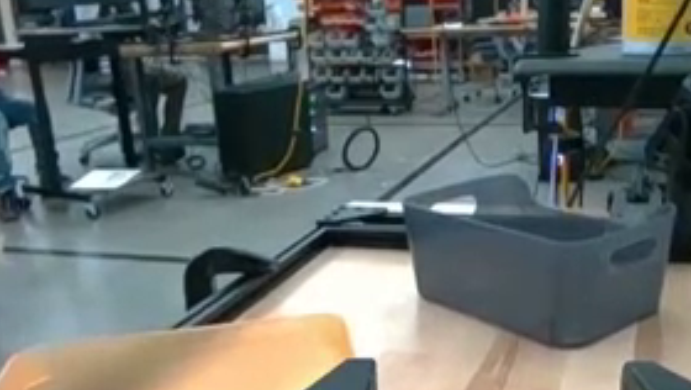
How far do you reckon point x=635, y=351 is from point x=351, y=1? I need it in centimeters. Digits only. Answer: 420
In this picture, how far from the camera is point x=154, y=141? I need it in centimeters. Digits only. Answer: 408
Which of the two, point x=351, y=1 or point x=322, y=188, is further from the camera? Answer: point x=351, y=1
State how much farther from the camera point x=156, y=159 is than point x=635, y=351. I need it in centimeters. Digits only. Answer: 359
